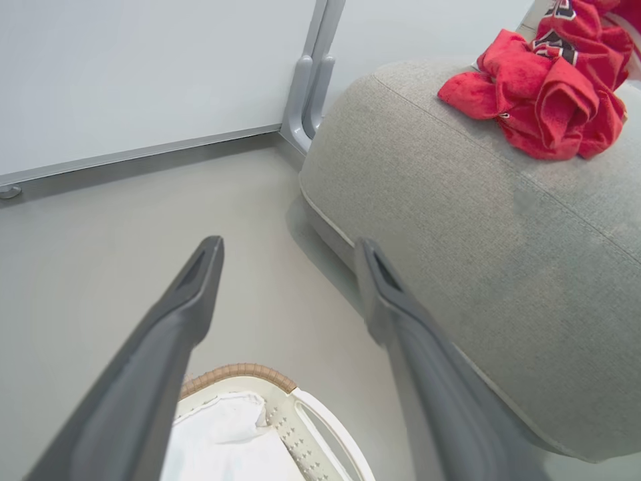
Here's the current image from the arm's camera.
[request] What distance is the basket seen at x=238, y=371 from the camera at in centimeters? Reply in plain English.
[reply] Looks like 30.5 centimeters.
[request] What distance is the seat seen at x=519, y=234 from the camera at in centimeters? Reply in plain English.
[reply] Looks like 36.4 centimeters.
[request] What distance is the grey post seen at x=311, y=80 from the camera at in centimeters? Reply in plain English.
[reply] Looks like 72.2 centimeters.
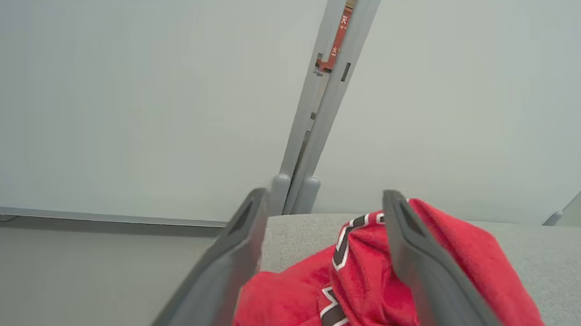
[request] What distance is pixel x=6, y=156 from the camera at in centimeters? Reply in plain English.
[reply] Looks like 52.3 centimeters.
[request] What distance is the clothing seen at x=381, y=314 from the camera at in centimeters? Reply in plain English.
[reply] Looks like 15.8 centimeters.
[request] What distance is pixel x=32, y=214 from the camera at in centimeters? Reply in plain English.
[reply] Looks like 59.8 centimeters.
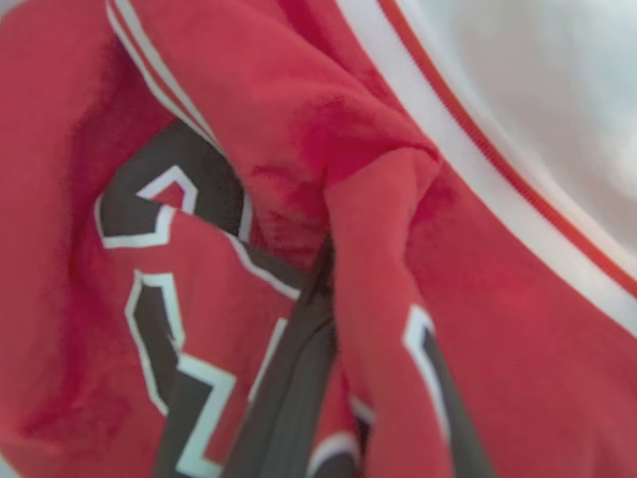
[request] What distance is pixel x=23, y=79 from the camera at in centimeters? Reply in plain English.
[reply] Looks like 9.1 centimeters.
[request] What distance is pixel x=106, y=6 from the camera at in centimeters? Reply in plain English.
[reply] Looks like 9.5 centimeters.
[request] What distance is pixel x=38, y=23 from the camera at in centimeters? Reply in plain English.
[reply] Looks like 9.3 centimeters.
